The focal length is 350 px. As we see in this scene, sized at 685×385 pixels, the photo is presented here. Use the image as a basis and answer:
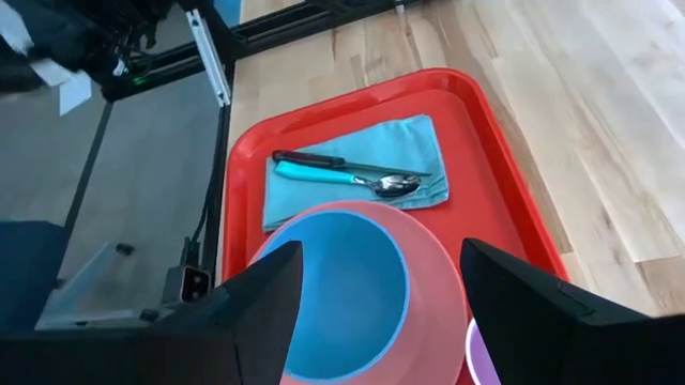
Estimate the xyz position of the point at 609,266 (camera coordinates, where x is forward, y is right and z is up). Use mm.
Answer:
(324, 246, -69)

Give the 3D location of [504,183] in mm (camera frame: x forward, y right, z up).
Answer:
(378, 170, 11)

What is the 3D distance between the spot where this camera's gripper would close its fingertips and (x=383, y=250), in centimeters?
22.6

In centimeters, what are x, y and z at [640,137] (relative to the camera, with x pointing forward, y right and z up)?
(37.1, 31.5, 6.1)

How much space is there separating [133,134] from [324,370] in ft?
7.358

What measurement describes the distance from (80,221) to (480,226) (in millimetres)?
2166

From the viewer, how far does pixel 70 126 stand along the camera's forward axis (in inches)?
90.83

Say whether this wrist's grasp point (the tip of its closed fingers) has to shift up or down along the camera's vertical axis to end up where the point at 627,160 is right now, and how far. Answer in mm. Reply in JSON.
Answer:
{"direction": "up", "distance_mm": 53}

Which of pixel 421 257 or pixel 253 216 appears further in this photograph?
pixel 253 216

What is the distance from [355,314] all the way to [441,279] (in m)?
0.093

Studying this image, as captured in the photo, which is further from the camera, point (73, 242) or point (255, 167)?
point (73, 242)

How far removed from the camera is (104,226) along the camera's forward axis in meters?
1.780

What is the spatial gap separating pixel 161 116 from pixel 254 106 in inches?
71.64

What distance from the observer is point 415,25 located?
0.551 m

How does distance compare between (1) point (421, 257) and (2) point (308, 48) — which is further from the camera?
(2) point (308, 48)

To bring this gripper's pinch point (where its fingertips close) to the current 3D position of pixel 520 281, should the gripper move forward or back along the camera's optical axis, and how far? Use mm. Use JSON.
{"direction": "back", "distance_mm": 35}

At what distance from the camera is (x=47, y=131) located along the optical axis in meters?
2.360

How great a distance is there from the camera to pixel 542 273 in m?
0.080

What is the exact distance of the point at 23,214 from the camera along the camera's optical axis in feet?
6.610

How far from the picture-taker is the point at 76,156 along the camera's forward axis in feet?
6.982

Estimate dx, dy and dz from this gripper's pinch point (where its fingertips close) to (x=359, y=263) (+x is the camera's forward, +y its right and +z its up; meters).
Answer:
(0.258, 0.000, -0.055)

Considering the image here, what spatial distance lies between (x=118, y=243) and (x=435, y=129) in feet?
5.798

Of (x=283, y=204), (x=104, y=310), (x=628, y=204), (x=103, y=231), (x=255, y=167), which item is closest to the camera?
(x=628, y=204)

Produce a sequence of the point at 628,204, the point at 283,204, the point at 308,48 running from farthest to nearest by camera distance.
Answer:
the point at 308,48 > the point at 283,204 > the point at 628,204

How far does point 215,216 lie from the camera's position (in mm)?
482

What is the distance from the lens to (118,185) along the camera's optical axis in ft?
6.205

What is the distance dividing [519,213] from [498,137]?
0.092 meters
